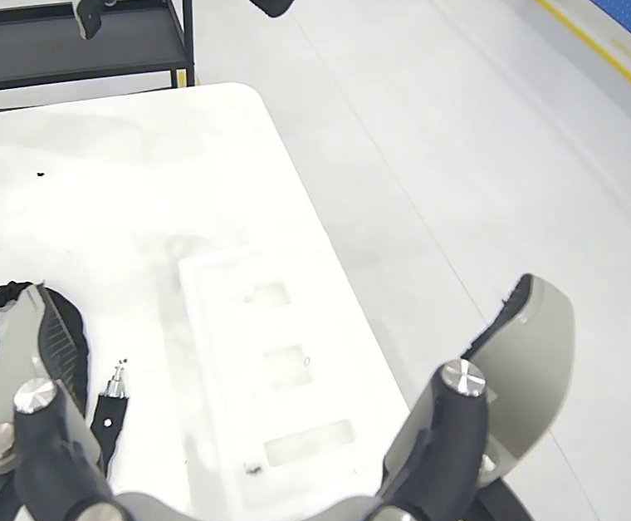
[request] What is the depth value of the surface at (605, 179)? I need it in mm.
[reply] 1786
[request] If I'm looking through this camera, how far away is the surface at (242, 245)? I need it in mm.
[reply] 543
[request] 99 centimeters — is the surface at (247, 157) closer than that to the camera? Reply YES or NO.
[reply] YES
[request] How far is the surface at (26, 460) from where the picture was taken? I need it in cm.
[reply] 6.5
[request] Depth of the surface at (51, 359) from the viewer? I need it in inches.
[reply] 3.4
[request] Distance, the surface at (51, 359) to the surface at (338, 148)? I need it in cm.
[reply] 153.2
